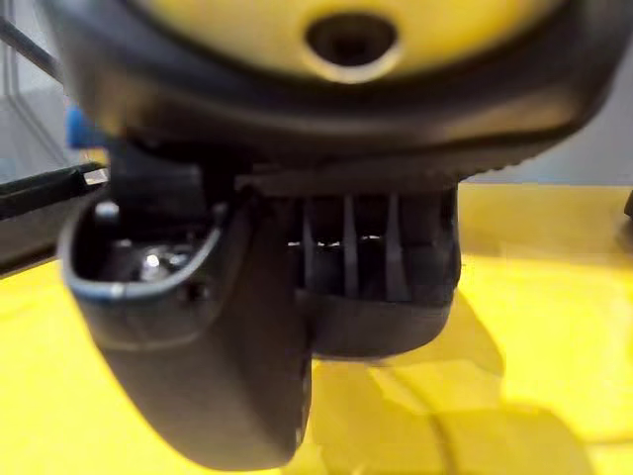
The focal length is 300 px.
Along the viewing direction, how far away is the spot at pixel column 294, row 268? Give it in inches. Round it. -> 3 inches
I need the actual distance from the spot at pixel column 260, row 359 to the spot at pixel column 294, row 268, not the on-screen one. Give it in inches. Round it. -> 1 inch
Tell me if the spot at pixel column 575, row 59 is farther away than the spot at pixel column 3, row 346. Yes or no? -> no
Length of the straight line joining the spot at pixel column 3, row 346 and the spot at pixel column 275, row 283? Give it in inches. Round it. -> 8 inches
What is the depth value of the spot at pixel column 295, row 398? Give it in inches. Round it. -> 3 inches
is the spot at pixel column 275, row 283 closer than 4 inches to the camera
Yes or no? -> yes
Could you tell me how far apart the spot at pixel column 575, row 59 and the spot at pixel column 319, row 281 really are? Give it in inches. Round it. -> 3 inches
